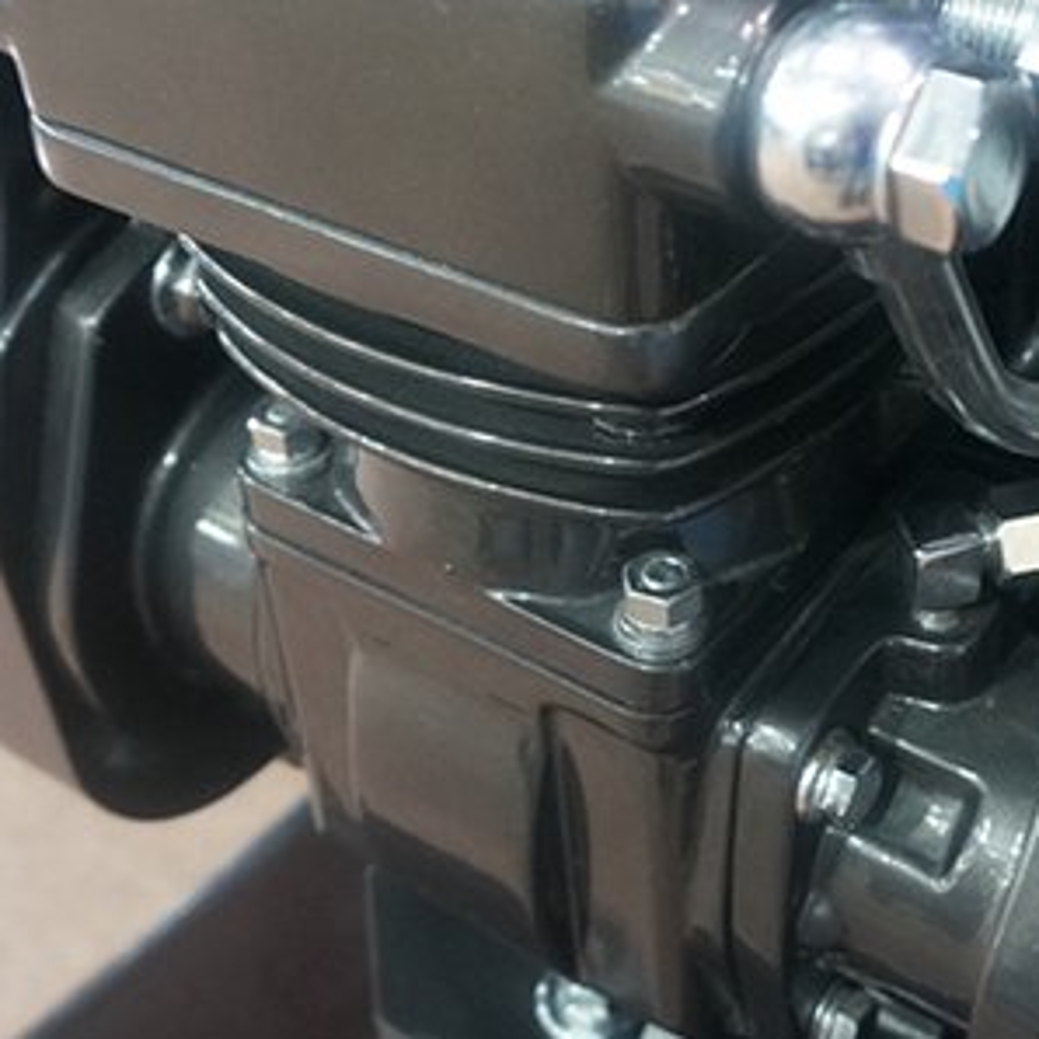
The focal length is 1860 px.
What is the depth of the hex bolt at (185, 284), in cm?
41.3
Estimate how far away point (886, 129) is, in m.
0.247
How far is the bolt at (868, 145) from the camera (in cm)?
26.2
